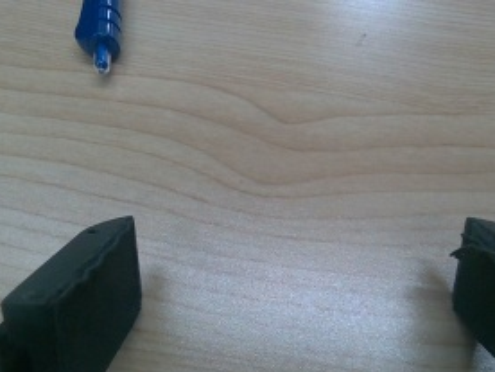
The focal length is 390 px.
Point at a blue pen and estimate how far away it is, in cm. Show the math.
Pixel: (97, 27)
Opposite edges: (76, 36), (119, 36)
Apparent size = 119 - 76 = 43 px
Physical size ≈ 1.5 cm
Depth = focal length * physical size / apparent size = 390 * 1.5 / 43 = 13.6 cm
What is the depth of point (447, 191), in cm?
11.8
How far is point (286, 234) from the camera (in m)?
0.11
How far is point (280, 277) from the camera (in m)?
0.11
